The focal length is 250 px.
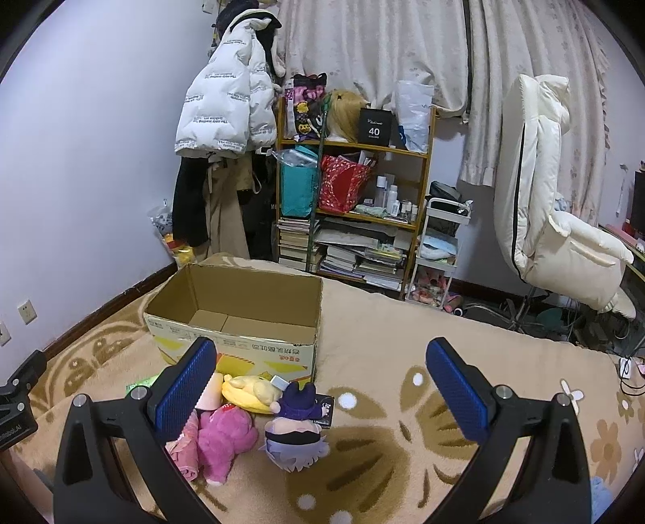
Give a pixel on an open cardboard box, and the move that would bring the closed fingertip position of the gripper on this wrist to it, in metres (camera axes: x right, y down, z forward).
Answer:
(238, 322), offset (-0.153, 0.065, 0.301)

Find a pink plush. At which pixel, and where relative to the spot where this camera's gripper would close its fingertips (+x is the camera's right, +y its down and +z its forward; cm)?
(226, 439), offset (-11.2, 16.3, 9.3)

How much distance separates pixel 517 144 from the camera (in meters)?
0.567

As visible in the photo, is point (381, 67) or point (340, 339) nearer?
point (340, 339)

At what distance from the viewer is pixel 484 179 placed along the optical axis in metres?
0.892

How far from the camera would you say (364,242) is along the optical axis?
46.39 inches

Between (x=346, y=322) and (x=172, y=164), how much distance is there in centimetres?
125.1

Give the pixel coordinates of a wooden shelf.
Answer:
(385, 221)

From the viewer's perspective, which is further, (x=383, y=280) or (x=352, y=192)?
(x=383, y=280)

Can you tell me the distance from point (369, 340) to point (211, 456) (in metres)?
0.328

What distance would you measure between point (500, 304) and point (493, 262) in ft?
0.895

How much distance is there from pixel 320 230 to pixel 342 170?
320 millimetres

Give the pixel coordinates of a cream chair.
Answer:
(544, 201)

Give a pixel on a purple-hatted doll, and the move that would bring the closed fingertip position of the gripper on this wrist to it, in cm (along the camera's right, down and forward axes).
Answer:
(298, 427), offset (-2.6, 13.9, 10.2)

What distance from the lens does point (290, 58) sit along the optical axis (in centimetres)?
97.5

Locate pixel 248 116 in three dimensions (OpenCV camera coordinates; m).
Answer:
(-0.288, -0.593, 0.820)

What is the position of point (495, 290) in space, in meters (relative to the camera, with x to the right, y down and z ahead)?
(1.058, 0.141, 1.241)

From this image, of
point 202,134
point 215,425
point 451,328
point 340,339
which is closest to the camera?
point 215,425

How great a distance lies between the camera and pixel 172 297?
350 millimetres

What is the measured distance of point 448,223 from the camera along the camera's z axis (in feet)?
3.772

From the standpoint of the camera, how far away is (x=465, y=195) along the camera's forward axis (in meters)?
1.124

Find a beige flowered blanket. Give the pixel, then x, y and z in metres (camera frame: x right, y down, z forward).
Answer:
(403, 343), at (0.151, 0.141, 0.430)

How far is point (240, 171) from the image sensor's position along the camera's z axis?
1.110 meters
